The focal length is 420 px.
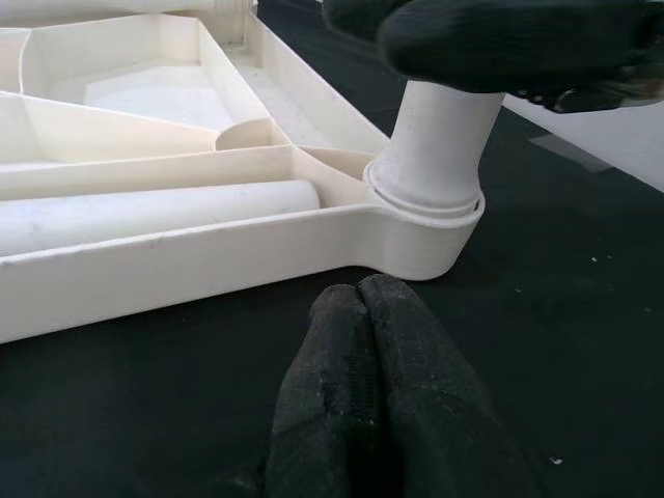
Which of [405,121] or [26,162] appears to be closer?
[405,121]

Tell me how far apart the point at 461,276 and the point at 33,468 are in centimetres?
18.7

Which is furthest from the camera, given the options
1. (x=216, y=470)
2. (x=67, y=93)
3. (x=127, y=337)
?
(x=67, y=93)

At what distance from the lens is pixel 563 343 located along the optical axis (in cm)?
19.8

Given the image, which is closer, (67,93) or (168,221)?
(168,221)

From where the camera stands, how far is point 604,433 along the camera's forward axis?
0.167 m

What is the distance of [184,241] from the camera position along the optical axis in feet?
0.489

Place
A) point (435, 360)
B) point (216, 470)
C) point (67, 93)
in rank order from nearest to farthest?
point (435, 360), point (216, 470), point (67, 93)

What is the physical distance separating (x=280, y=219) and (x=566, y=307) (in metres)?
0.153

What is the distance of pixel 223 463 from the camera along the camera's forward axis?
135 mm

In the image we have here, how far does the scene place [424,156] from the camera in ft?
0.549

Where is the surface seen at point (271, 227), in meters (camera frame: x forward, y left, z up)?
(0.162, 0.025, 0.010)

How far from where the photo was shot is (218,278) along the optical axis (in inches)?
6.65

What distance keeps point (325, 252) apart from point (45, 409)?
0.372 feet

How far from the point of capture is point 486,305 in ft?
0.682

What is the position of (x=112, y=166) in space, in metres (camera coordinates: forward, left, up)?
(0.178, 0.093, 0.037)

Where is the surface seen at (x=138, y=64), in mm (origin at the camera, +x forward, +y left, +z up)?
(327, 152, 146)

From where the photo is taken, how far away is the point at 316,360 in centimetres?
6.6

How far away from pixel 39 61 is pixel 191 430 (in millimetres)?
276

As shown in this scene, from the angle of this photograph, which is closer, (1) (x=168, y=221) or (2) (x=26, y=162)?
(1) (x=168, y=221)

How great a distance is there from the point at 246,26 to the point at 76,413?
32.5 cm

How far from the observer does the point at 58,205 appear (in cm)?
16.1

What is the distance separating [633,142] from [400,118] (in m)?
0.257
